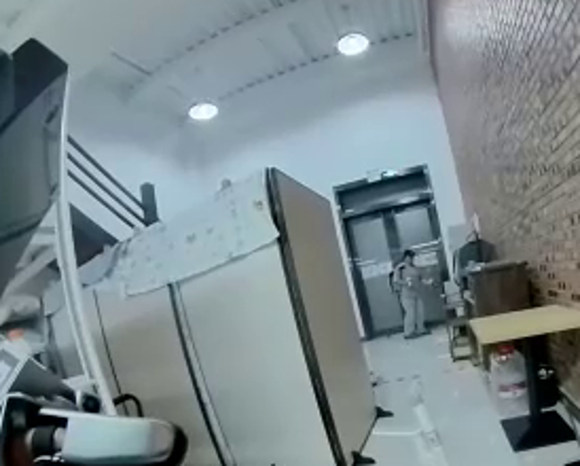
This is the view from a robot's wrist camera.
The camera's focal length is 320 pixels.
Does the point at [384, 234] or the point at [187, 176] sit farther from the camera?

the point at [187, 176]

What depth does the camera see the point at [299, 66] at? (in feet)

about 22.6 feet

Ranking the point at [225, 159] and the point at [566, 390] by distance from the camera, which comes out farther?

the point at [225, 159]

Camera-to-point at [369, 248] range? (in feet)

about 20.2 feet

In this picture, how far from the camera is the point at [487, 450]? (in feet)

about 4.0 feet

